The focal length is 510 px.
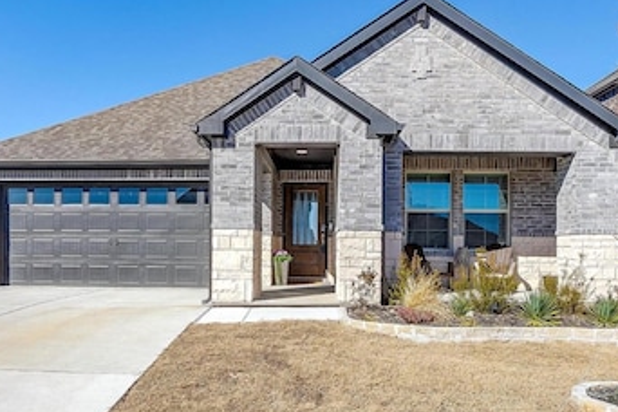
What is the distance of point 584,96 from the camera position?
10.5m

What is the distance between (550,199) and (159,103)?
11429 mm

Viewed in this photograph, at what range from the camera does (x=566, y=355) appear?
6.64 meters

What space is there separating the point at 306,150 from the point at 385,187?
180 centimetres

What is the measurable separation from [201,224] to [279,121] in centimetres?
426

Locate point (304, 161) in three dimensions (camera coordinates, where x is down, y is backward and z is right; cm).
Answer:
(-108, -1302, -13)

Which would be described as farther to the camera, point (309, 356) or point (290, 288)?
point (290, 288)

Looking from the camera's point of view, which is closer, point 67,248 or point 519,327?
point 519,327

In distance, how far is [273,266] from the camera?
12665 millimetres

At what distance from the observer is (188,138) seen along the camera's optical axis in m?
13.7

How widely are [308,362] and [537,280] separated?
7720mm

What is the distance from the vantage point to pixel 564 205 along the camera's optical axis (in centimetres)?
1061

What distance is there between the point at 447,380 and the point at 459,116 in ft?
22.4

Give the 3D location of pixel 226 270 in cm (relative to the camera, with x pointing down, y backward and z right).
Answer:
(121, -941, -154)

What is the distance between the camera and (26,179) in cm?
1285

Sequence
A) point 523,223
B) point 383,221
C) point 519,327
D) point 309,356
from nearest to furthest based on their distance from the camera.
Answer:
1. point 309,356
2. point 519,327
3. point 383,221
4. point 523,223

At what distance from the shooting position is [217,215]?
9377mm

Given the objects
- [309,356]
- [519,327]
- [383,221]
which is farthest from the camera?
[383,221]

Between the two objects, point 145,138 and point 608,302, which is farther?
point 145,138

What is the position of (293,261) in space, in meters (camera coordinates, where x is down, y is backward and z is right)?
(1.56, -14.14, -0.44)

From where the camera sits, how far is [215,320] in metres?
7.83

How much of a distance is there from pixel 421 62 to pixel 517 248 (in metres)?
4.60

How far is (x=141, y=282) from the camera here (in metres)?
12.7
